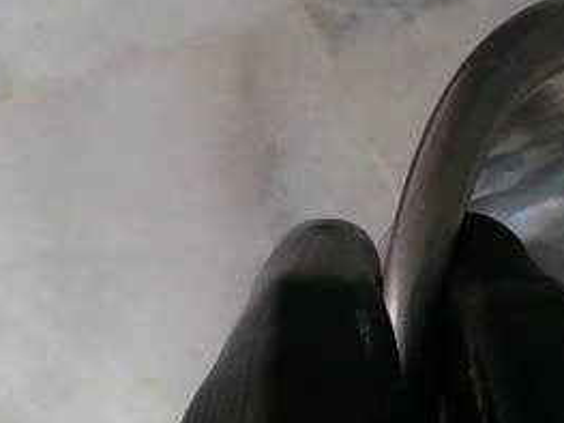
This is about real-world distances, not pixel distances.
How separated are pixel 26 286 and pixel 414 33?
1.182ft

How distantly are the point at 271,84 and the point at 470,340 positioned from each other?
620 millimetres

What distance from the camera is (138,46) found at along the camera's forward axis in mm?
685

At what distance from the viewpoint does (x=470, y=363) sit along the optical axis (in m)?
0.068

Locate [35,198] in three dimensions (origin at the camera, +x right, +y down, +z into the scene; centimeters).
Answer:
(-19.1, -1.0, 68.7)

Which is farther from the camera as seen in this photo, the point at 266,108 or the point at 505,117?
the point at 266,108

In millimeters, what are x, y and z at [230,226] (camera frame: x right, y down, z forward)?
(-39, 11, 681)

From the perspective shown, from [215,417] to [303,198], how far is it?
2.013 ft

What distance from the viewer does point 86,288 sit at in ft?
2.246

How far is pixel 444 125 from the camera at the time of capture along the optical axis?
90 millimetres

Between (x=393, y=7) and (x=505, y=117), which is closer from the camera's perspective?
(x=505, y=117)

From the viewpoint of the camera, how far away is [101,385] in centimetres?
68.3

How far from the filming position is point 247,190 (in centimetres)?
68.1

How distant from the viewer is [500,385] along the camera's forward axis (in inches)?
2.56

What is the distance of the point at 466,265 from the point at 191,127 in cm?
61.2

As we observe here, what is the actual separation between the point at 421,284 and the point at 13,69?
0.660 m

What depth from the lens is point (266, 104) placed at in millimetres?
680

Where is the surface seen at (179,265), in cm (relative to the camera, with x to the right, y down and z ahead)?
(-7.9, 4.1, 68.3)

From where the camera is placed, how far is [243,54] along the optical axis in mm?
681

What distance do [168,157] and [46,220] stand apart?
0.106 metres
